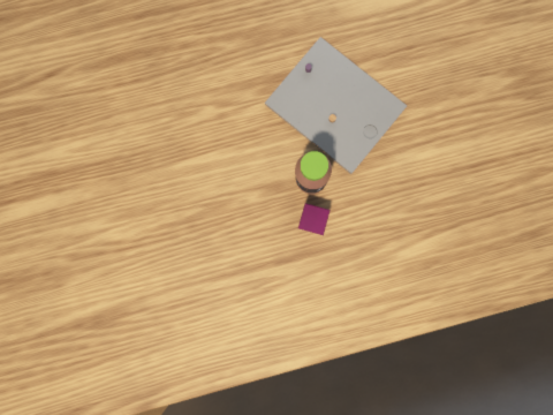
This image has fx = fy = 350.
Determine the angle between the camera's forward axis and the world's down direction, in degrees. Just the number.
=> 5
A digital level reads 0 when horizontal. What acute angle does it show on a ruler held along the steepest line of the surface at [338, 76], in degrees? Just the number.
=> 0
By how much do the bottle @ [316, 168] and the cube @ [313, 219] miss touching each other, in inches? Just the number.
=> 0.6
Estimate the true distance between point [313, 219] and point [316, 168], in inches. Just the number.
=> 3.4
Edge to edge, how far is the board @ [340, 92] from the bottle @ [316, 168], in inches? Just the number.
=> 0.7
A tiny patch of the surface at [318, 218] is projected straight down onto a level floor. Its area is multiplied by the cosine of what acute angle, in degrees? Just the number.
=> 0
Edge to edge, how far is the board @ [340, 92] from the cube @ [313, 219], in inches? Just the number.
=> 2.3
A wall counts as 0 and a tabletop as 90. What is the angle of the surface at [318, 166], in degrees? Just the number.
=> 90
